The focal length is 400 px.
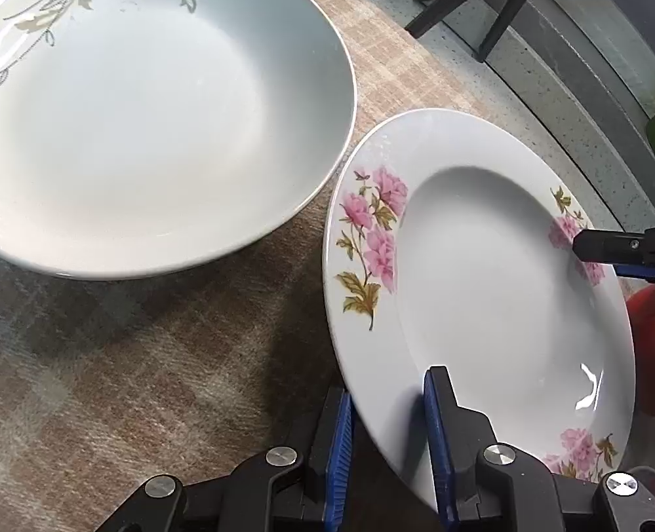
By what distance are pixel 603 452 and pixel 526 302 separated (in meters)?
0.09

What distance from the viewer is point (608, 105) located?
0.32 meters

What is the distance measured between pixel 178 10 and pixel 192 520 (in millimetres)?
213

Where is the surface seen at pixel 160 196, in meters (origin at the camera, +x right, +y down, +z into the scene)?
(-0.062, -0.025, 0.138)

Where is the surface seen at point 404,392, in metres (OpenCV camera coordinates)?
(0.023, 0.040, 0.119)

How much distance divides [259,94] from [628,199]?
417 millimetres

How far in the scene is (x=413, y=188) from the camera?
15.8 centimetres

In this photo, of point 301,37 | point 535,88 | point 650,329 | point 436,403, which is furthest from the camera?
point 535,88

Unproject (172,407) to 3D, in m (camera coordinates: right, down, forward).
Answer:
(-0.053, 0.046, 0.121)

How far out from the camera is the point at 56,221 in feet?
0.37

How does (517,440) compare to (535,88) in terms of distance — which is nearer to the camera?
(517,440)

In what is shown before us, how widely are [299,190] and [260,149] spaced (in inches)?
1.56

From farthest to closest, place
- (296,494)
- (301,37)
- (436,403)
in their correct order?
(301,37)
(436,403)
(296,494)

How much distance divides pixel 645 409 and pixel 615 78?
1.281ft

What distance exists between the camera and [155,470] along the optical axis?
111 millimetres

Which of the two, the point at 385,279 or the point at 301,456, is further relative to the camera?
the point at 385,279

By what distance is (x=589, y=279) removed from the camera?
20.1 cm

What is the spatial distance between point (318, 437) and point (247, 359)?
0.06 metres

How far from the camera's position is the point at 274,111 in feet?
0.55

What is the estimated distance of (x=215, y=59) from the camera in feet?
0.55

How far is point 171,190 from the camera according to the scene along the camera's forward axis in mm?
141

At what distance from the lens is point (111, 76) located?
0.14 m

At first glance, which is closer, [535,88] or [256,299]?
[256,299]
